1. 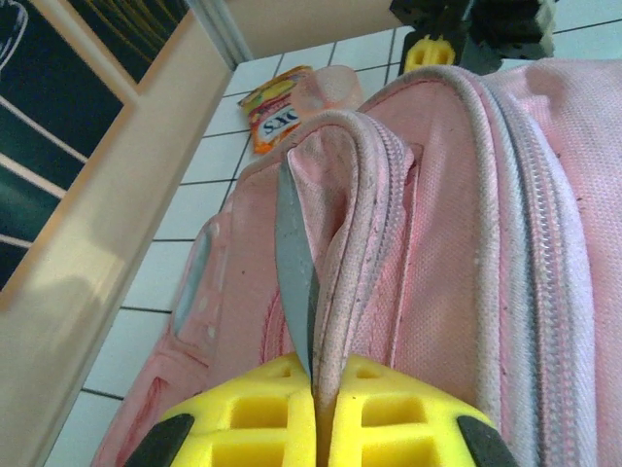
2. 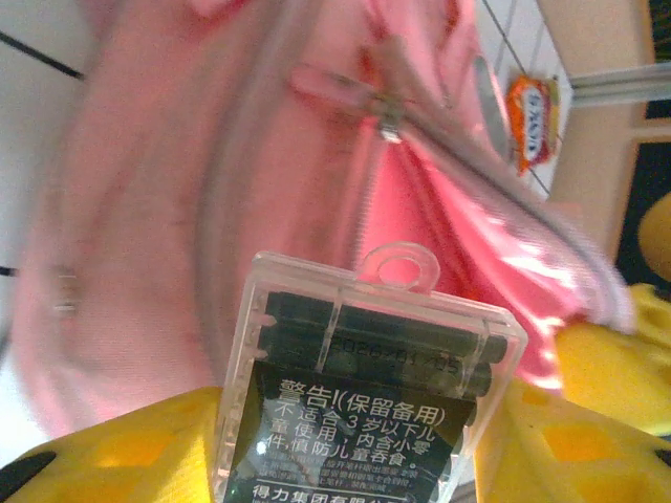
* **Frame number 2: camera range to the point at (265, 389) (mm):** 77
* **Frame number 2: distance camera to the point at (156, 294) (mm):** 195
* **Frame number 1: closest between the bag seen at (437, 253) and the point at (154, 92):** bag seen at (437, 253)
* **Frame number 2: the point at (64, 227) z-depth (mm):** 198
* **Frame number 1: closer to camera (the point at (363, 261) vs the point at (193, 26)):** point at (363, 261)
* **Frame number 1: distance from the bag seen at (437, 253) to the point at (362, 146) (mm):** 34
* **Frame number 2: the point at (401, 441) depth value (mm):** 82
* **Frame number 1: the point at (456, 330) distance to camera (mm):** 89
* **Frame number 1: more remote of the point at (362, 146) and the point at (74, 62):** point at (74, 62)
